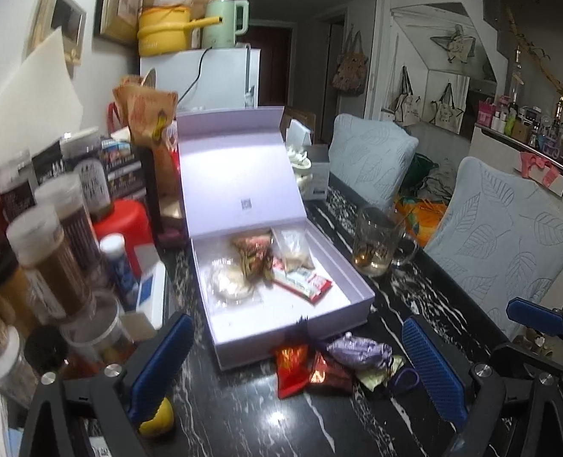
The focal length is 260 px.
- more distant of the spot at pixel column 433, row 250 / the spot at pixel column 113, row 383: the spot at pixel column 433, row 250
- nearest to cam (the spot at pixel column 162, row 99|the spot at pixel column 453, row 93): the spot at pixel column 162, row 99
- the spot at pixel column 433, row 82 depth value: 75.4 inches
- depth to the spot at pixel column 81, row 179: 9.9 inches
